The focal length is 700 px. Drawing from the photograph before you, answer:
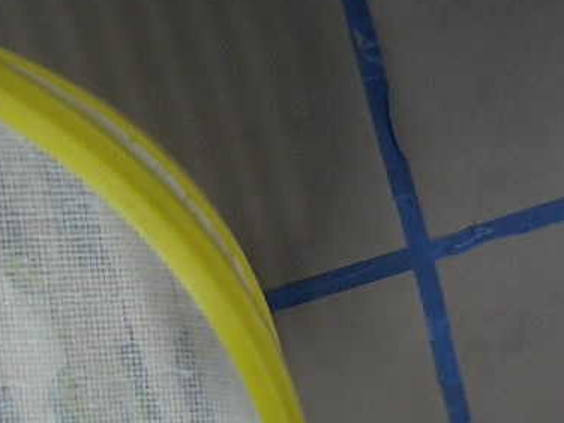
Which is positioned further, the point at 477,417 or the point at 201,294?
the point at 477,417

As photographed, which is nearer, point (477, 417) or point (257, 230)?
point (257, 230)

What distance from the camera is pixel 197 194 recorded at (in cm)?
14.5

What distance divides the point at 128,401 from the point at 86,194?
0.165 ft

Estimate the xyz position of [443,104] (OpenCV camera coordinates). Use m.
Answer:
(0.065, -0.043, 0.291)

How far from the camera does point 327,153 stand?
28.8 cm

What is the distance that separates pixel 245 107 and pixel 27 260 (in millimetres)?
142

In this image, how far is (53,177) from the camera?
15.4 centimetres

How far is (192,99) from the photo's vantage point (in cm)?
27.8

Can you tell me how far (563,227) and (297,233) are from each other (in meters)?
0.114

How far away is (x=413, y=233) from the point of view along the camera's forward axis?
0.297m

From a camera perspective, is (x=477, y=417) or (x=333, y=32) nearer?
(x=333, y=32)

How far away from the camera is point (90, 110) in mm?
132

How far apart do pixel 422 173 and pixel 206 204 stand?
16.5cm

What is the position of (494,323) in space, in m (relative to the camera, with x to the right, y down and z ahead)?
(0.092, 0.049, 0.307)

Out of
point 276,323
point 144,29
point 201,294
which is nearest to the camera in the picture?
point 201,294

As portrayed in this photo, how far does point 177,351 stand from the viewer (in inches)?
6.38

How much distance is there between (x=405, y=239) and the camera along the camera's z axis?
297 mm

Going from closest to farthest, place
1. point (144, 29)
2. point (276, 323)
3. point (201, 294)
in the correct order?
point (201, 294) < point (144, 29) < point (276, 323)

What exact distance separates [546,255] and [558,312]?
0.027m

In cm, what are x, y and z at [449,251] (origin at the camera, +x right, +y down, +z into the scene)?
(7.1, 1.7, 30.0)

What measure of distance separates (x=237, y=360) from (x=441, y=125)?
7.51 inches

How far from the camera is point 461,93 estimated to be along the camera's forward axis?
0.292 m
